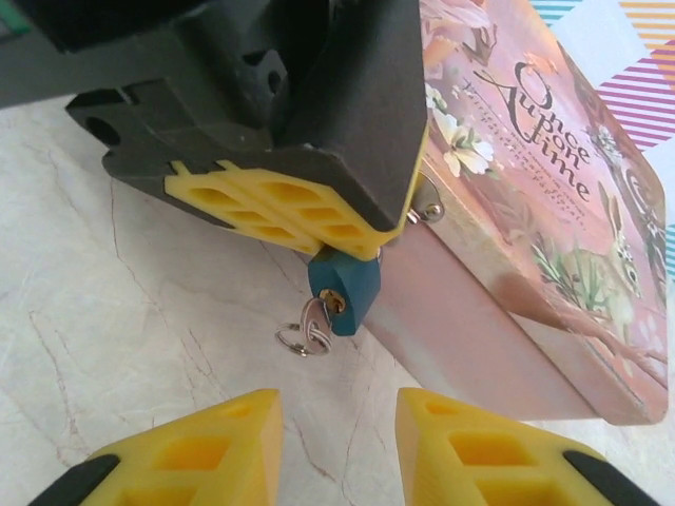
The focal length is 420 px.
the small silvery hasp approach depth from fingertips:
55 millimetres
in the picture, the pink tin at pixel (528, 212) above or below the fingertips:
Above
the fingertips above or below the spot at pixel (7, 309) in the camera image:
Below
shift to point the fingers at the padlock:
Right by 2 millimetres, up by 14 millimetres
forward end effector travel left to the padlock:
27 millimetres
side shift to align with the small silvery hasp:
Right by 27 millimetres
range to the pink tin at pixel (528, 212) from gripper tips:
99 millimetres
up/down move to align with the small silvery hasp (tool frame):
Up by 27 millimetres
